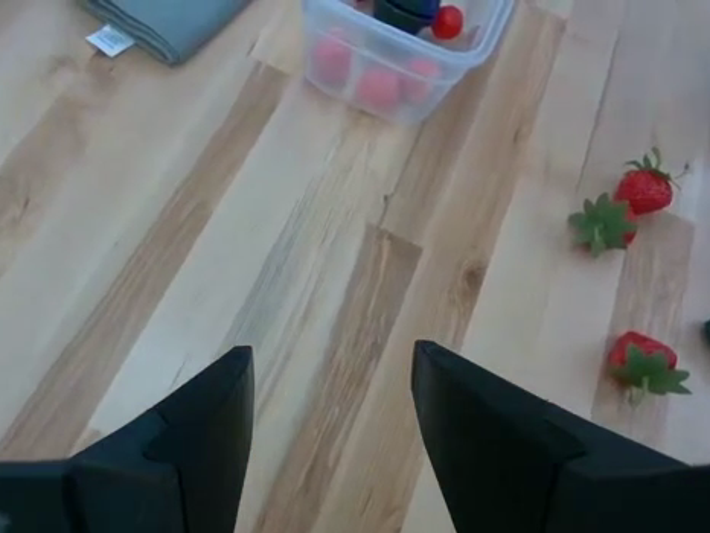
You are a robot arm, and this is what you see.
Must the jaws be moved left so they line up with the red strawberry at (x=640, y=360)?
no
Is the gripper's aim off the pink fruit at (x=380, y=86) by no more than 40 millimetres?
no
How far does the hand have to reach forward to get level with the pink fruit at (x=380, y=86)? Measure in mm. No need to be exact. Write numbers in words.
two hundred forty-four millimetres
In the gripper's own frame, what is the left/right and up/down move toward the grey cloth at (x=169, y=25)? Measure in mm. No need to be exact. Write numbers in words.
left: ninety-one millimetres / up: one hundred five millimetres
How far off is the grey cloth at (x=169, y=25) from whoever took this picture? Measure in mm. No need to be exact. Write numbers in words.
three hundred thirty-eight millimetres
